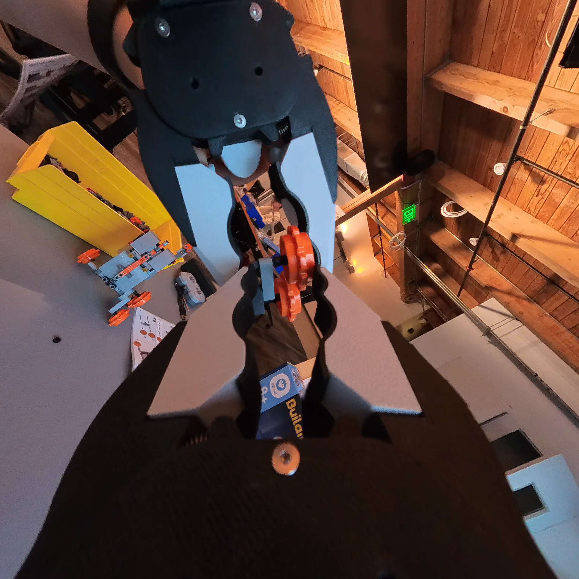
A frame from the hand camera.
1. How long would a straight line from the surface at x=326, y=30 to the surface at x=28, y=272 be in cm? Number only.
604.8
2. When you look at this photo, can you tell me which of the two, the surface at x=386, y=49 or the surface at x=482, y=328, is positioned farther away from the camera that took it?
surface at x=482, y=328
3. What depth would a depth sensor at the camera report for the surface at x=49, y=84 in cm? Number only.
110.6
4. Depth of the surface at x=68, y=293 from the viewer in cm? Number only.
40.1
5. i need the depth for the surface at x=397, y=391
I need it in cm. Number only.
6.7
6. How much is the distance from the surface at x=482, y=328 to the surface at x=49, y=84 in cm? Number only.
529.6
7. Please compare the surface at x=326, y=30 and the surface at x=28, y=272 and say which is nearer to the camera.
surface at x=28, y=272
8. Taking depth into account, what's the distance between the surface at x=386, y=49 and the surface at x=68, y=293 in cm? Number only.
329.2
